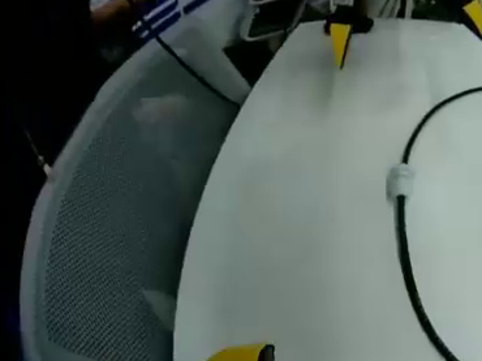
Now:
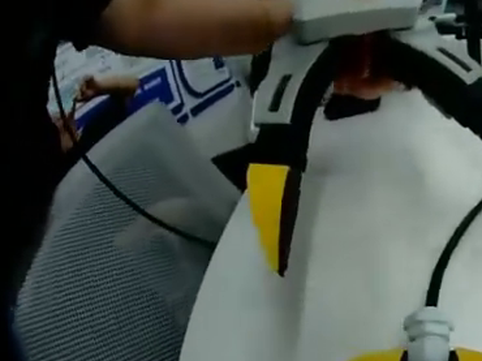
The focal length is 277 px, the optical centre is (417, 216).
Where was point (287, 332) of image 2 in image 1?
[300, 173]
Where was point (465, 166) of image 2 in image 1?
[430, 87]
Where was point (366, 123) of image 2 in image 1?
[363, 41]
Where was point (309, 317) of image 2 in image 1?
[315, 164]
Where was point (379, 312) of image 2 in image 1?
[358, 164]
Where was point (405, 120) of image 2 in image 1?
[395, 44]
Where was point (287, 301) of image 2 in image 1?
[300, 155]
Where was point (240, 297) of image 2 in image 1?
[266, 154]
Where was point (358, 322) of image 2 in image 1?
[345, 168]
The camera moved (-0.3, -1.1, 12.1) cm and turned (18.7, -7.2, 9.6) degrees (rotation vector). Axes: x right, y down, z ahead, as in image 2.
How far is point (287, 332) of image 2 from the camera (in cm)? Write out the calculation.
Match in image 1: (300, 173)
Lens distortion: too large to triangulate
Depth ~ 14.3 cm
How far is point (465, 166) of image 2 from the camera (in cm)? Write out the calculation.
Match in image 1: (430, 87)
Lens distortion: too large to triangulate
Depth ~ 26.6 cm
